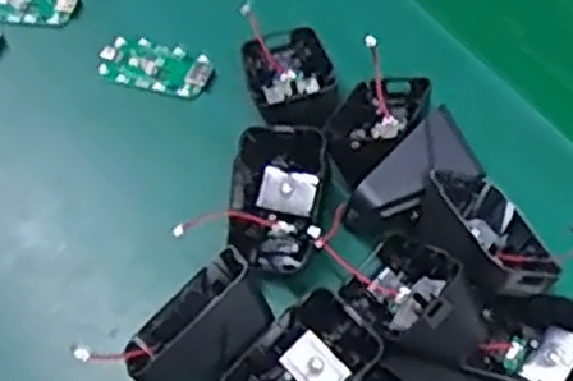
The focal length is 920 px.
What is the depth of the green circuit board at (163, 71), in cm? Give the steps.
Edges: (99, 54), (212, 80)
True size: about 6.5 cm
Size in pixels = sqrt((212 - 99)^2 + (80 - 54)^2) = 116 px
Depth = focal length * true size / size in pixels = 920 * 6.5 / 116 = 51.6 cm
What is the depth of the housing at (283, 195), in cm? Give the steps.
Edges: (287, 126), (268, 275)
True size: about 7.1 cm
Size in pixels = sqrt((287 - 268)^2 + (275 - 126)^2) = 150 px
Depth = focal length * true size / size in pixels = 920 * 7.1 / 150 = 43.5 cm
